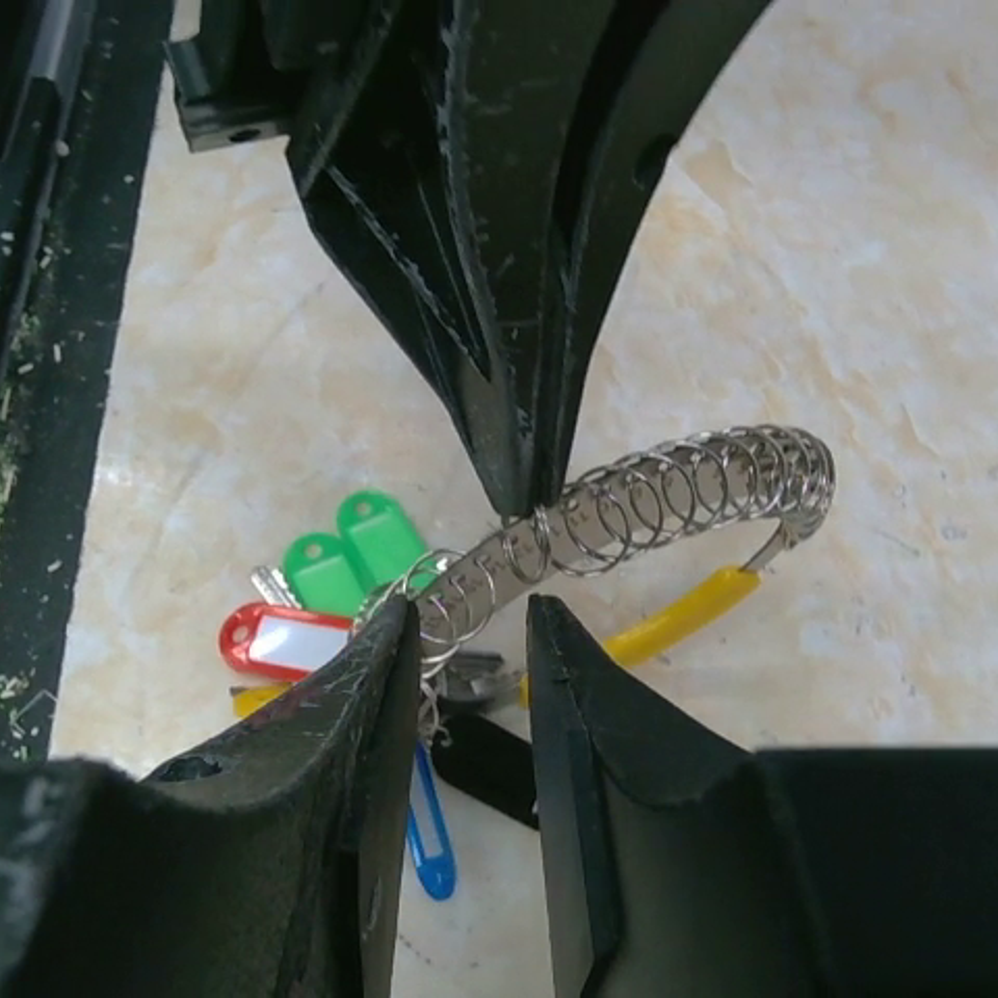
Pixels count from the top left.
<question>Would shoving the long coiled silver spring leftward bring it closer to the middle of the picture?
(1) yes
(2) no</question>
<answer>(1) yes</answer>
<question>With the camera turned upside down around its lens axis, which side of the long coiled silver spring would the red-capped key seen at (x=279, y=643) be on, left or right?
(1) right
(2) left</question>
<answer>(1) right</answer>
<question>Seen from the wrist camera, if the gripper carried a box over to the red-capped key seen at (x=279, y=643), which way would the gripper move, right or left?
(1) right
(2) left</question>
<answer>(2) left</answer>
